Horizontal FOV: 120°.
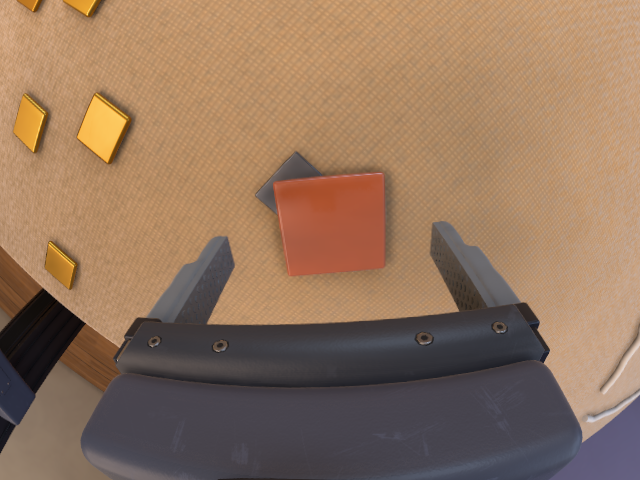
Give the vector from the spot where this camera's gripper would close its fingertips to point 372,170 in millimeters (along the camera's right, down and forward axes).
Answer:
(28, -47, 24)

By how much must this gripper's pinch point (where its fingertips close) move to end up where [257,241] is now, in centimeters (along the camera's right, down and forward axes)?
(-4.9, -0.2, 4.6)

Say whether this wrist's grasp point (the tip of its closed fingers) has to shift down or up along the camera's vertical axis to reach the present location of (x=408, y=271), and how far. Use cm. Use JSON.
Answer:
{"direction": "down", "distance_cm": 2.1}

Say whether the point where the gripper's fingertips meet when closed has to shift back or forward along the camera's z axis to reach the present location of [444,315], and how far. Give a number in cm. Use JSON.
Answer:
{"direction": "back", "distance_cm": 9.0}

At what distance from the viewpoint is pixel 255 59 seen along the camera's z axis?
0.156m

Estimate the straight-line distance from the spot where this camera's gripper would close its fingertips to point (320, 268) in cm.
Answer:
5.0

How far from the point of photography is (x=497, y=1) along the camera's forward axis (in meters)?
0.132

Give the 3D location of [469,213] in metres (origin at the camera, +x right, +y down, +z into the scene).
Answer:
(0.107, -0.019, 0.200)

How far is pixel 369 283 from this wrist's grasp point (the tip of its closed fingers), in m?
0.076

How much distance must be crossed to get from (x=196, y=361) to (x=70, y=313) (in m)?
0.858

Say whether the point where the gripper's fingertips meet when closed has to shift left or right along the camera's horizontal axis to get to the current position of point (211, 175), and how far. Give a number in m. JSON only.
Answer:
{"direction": "left", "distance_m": 0.076}

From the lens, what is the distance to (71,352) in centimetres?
135.3

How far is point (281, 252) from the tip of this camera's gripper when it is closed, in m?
0.060

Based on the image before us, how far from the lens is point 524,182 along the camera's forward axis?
189 mm

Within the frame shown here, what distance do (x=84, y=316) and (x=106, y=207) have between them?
14.5 cm

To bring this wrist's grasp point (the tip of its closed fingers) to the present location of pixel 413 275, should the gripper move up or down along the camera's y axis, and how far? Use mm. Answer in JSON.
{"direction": "down", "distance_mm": 24}

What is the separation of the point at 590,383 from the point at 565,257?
1.163 ft

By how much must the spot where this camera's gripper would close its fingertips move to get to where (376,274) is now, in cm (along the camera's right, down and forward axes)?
(3.7, 2.3, 5.9)

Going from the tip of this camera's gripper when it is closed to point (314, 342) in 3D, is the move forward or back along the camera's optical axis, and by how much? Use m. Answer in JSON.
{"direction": "back", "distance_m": 0.093}

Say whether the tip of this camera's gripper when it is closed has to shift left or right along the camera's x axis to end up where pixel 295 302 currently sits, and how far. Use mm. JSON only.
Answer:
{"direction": "left", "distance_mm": 24}
